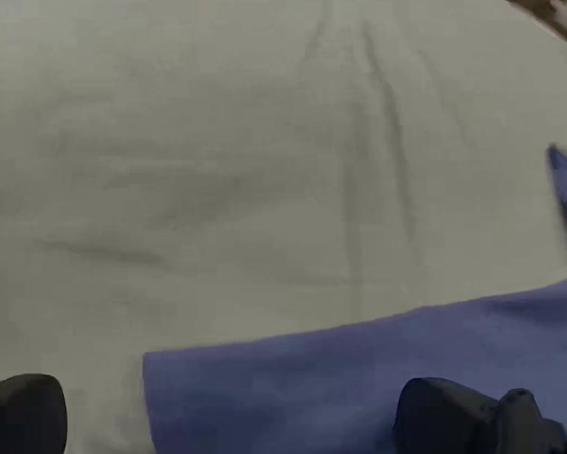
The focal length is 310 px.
How far is the surface at (255, 16) from where the picture was taken?

About 0.277 metres from the camera.

How much distance separates the camera from the surface at (295, 39)?

I'd estimate 0.261 metres.

What's the range from the camera to the surface at (177, 20)?

Approximately 0.258 metres.

